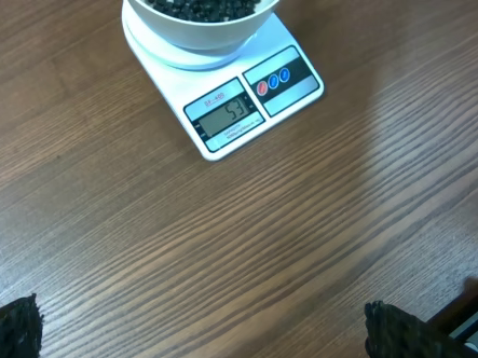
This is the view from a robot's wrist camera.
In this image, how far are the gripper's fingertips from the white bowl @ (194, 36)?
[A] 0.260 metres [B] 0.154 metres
A
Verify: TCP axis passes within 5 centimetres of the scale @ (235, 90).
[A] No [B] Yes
B
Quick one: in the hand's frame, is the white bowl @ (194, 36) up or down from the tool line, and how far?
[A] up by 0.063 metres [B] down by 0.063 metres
A
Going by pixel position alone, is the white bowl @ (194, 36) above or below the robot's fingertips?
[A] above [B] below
A
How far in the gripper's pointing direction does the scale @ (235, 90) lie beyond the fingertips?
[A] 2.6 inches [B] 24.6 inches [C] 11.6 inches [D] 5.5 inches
C
